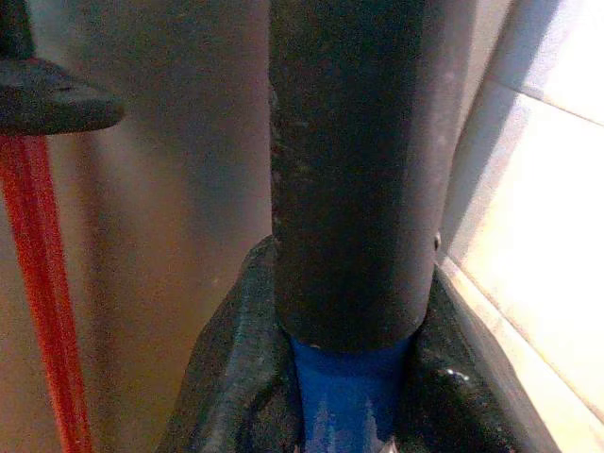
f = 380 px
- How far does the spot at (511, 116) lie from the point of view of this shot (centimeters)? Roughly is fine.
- 41 centimeters.
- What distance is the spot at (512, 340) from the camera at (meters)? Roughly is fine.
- 0.43 meters.
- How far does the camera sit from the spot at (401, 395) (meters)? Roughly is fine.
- 0.07 meters.
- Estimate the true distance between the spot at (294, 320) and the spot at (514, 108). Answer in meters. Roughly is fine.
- 0.45 meters.
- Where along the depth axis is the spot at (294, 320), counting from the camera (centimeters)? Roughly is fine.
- 6 centimeters.
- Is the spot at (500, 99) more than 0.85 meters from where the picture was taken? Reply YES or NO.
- NO.
